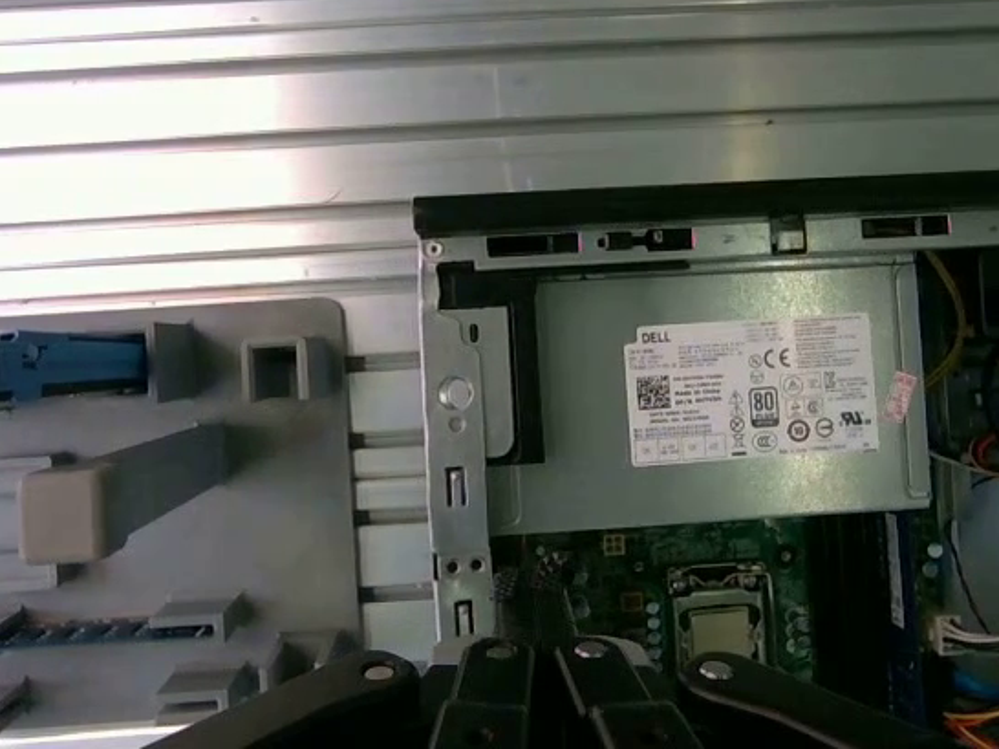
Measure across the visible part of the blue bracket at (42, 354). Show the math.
True size ~ 2.3 cm
Endpoints: (42, 332), (42, 396)
Size in the image = 396 - 332 = 64 px
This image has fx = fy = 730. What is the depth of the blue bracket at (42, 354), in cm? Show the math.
Depth = focal length * true size / size in the image = 730 * 2.3 / 64 = 26.2 cm
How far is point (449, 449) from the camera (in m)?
0.206
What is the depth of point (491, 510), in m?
0.218
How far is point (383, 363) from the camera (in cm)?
37.8
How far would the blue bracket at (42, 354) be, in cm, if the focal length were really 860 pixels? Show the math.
Depth = focal length * true size / size in the image = 860 * 2.3 / 64 = 30.9 cm
